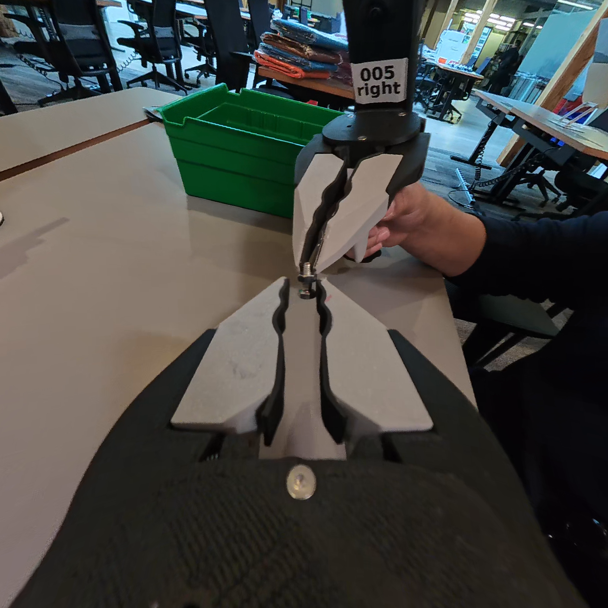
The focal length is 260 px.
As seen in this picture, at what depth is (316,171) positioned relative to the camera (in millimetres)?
181

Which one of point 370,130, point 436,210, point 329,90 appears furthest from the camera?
point 329,90

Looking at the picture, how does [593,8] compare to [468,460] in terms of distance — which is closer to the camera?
[468,460]

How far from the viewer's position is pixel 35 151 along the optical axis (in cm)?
38.1

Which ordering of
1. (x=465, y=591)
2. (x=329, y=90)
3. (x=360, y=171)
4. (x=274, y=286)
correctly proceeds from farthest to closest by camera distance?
(x=329, y=90) > (x=360, y=171) > (x=274, y=286) > (x=465, y=591)

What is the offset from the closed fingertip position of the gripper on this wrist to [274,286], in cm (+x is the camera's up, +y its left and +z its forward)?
(-0.6, 1.3, -3.1)

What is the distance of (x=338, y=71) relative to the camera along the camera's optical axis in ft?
4.88

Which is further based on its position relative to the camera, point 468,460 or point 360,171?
point 360,171

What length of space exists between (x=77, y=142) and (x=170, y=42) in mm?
3846

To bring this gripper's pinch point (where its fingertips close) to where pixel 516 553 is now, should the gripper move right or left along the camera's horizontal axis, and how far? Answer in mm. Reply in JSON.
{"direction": "right", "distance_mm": 36}

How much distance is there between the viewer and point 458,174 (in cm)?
290.3

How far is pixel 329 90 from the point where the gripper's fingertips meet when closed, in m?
1.70

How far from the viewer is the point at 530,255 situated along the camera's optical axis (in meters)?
0.33

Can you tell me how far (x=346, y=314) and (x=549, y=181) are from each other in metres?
4.37

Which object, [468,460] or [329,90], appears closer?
[468,460]

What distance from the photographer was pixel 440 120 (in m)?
4.94

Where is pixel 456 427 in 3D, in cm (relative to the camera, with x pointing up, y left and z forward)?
(-3.1, -3.8, 6.3)

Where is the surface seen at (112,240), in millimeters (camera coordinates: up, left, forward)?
(71, 214, 285)

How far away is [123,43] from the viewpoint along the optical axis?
269.7 centimetres

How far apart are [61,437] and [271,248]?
25.2cm

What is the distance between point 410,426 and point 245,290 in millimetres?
229

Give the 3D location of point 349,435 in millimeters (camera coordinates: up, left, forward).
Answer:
(-37, -13, 72)

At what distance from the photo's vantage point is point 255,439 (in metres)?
0.07

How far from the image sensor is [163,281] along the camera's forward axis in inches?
10.19

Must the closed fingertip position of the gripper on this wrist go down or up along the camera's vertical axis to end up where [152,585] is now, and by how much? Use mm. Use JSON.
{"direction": "down", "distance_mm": 57}

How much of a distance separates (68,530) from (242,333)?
0.194 feet

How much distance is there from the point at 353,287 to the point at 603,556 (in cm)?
29.2
